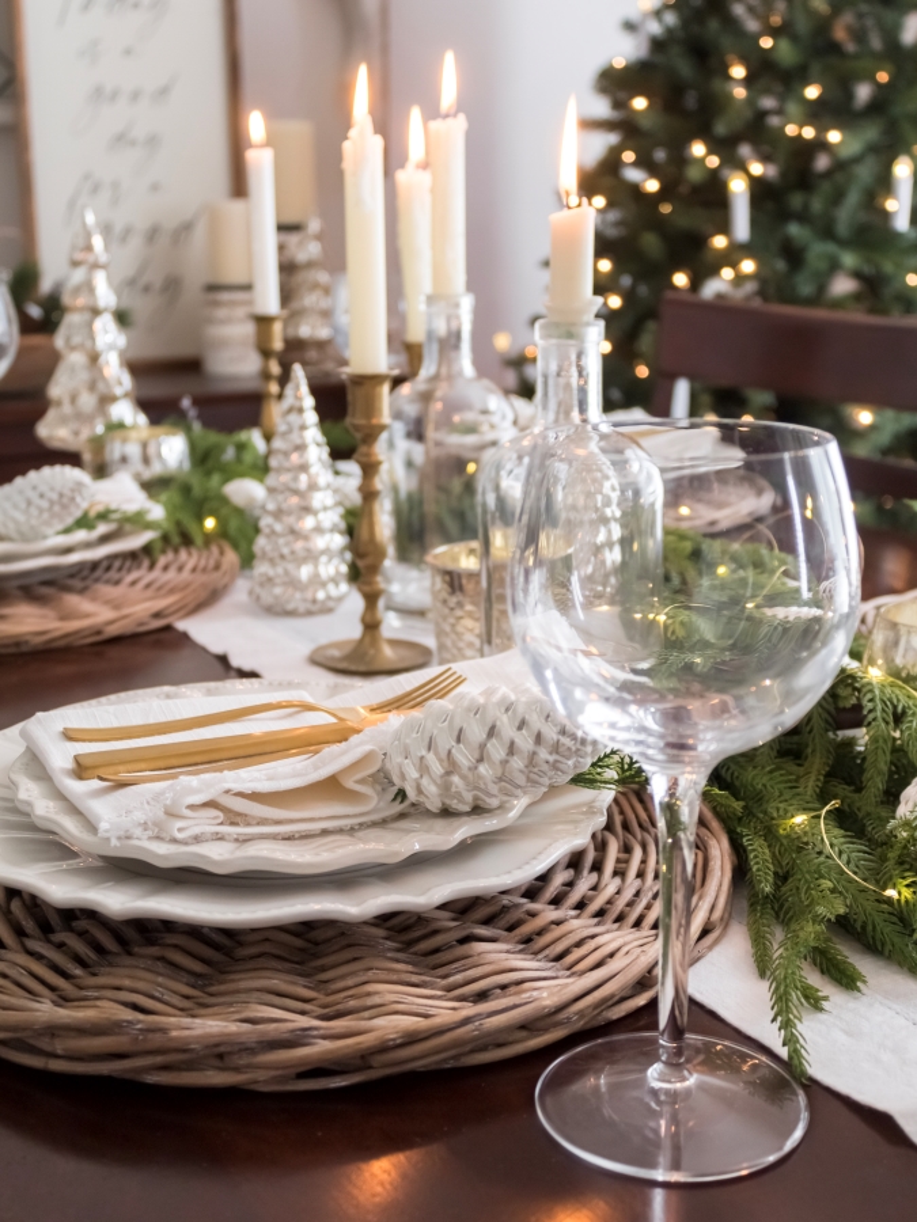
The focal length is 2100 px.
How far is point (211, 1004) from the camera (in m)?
0.806
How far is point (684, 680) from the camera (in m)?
0.784
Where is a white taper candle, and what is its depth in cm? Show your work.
Location: (364, 235)
Edge pixels: (362, 64), (370, 371)
Apparent size = sqrt((370 - 362)**2 + (371 - 64)**2) = 307 px
Actual size ~ 17.7 cm
Distance from the camera = focal length * actual size / apparent size = 2100 * 17.7 / 307 = 121.1 cm
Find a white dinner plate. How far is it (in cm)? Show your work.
Location: (266, 849)
Edge pixels: (18, 804), (507, 824)
Apparent size = sqrt((507 - 18)**2 + (824 - 804)**2) = 489 px
Actual size ~ 20.0 cm
Distance from the camera = focal length * actual size / apparent size = 2100 * 20.0 / 489 = 85.9 cm
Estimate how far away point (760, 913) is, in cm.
88.5
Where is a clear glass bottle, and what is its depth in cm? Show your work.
Location: (514, 456)
Edge pixels: (481, 649), (579, 323)
Apparent size = sqrt((579 - 481)**2 + (649 - 323)**2) = 340 px
Actual size ~ 17.7 cm
Distance from the camera = focal length * actual size / apparent size = 2100 * 17.7 / 340 = 109.3 cm
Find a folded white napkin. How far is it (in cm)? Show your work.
Location: (242, 789)
Edge pixels: (59, 789), (531, 683)
Apparent size = sqrt((531 - 59)**2 + (789 - 683)**2) = 484 px
Actual size ~ 20.4 cm
Distance from the camera = focal length * actual size / apparent size = 2100 * 20.4 / 484 = 88.5 cm
